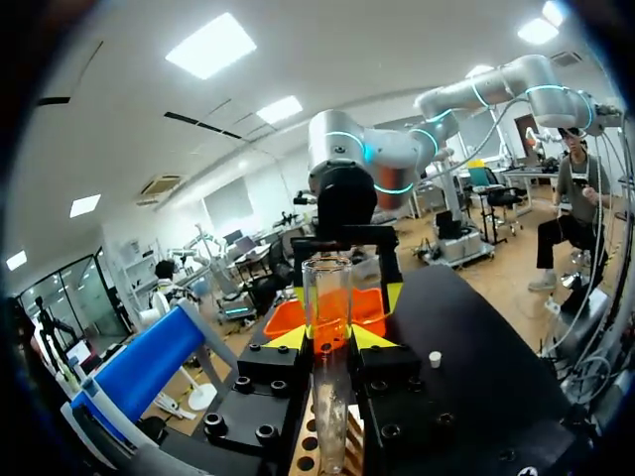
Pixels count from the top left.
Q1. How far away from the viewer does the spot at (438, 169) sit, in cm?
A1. Around 209 cm.

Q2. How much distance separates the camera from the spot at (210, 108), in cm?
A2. Around 177 cm.

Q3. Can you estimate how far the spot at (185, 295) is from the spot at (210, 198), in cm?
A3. Around 466 cm.

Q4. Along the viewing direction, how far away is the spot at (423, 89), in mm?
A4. Around 2818 mm.

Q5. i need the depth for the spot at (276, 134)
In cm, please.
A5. Around 332 cm.

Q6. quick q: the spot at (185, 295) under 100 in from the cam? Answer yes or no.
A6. Yes.

